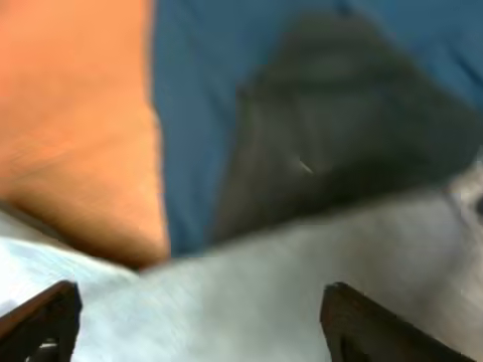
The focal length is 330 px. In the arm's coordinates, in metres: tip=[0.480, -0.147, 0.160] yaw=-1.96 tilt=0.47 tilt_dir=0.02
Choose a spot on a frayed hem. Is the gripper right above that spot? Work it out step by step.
Frayed hem: pixel (472, 185)
Going straight down, the gripper lands at: (238, 230)
Offset right in the image ≈ 0.136 m
Offset up in the image ≈ 0.032 m
Image right, in the arm's axes = (cos(yaw), sin(yaw)) = (cos(-1.96), sin(-1.96)) = (-0.379, -0.925)
Image up, in the arm's axes = (-sin(yaw), cos(yaw)) = (0.925, -0.379)
Move = offset right × image right + offset up × image up = 0.136 × (-0.379, -0.925) + 0.032 × (0.925, -0.379) = (-0.022, -0.138) m
Target = tip + move = (0.480, -0.147) + (-0.022, -0.138) = (0.458, -0.285) m
Distance to move = √((-0.022)² + (-0.138)²) = 0.140 m
Lined up (within 0.02 m)? 0.140 ≥ 0.02, so no
